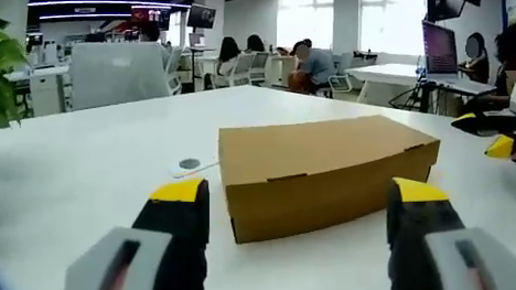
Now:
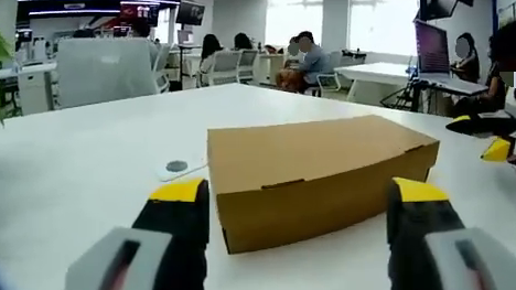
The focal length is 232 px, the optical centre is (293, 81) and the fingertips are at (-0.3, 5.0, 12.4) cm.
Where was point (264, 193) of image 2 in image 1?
[269, 185]
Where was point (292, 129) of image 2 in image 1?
[300, 128]
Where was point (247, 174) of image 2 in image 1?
[255, 169]
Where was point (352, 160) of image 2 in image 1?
[353, 157]
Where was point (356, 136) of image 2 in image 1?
[360, 134]
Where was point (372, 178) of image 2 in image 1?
[373, 173]
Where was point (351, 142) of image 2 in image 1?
[354, 141]
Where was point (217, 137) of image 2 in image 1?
[228, 136]
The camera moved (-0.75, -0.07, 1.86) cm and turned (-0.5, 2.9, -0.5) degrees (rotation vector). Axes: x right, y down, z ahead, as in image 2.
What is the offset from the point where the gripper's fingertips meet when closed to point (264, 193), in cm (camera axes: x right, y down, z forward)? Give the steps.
Same point in image 1: (269, 185)
Lens distortion: too large to triangulate
Depth by eye: about 18.4 cm
Right of the camera: about -2.6 cm
Down from the camera: about 9.7 cm
From the fingertips = (right, down, depth) - fingertips = (-2.6, 9.7, 18.4) - (-0.3, 5.0, 12.4) = (-2.3, 4.7, 6.0) cm
Would closing now pinch that exact spot? no
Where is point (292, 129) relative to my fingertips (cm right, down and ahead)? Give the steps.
Same point in image 1: (300, 128)
Lens distortion: small
Without the rotation = (300, 128) rotated by (0.5, -2.9, 0.5) degrees = (288, 126)
Shift in x = 288 - 292 = -4 px, too small to triangulate
Depth by eye: about 33.1 cm
Right of the camera: about -0.1 cm
Down from the camera: about 7.0 cm
From the fingertips = (right, down, depth) - fingertips = (-0.1, 7.0, 33.1) - (-0.3, 5.0, 12.4) = (0.2, 2.0, 20.7) cm
Would closing now pinch that exact spot? no
